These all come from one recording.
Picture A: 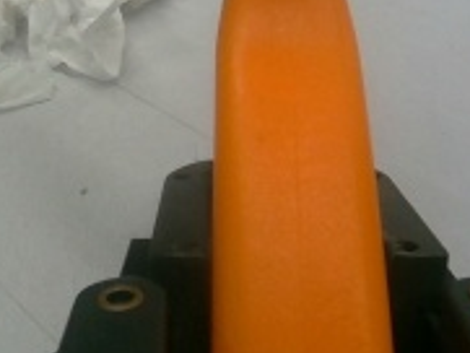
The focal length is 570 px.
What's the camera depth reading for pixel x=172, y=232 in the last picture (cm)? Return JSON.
{"answer_cm": 8.5}
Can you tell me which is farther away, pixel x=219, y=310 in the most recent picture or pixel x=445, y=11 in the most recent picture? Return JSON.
{"answer": "pixel x=445, y=11 in the most recent picture"}
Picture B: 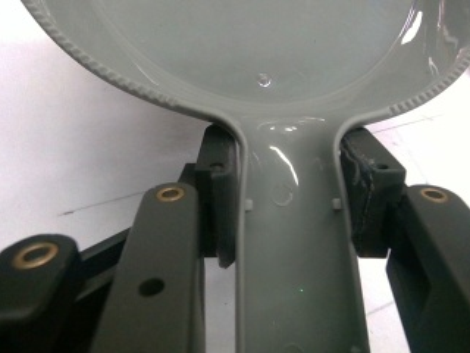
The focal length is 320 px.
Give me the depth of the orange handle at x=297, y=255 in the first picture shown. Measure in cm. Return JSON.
{"answer_cm": 7.5}
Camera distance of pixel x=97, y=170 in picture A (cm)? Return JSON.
{"answer_cm": 22.3}
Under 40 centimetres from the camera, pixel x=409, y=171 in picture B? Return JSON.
{"answer": true}
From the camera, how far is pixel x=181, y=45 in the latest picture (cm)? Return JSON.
{"answer_cm": 12.2}
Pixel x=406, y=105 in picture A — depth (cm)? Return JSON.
{"answer_cm": 22.2}
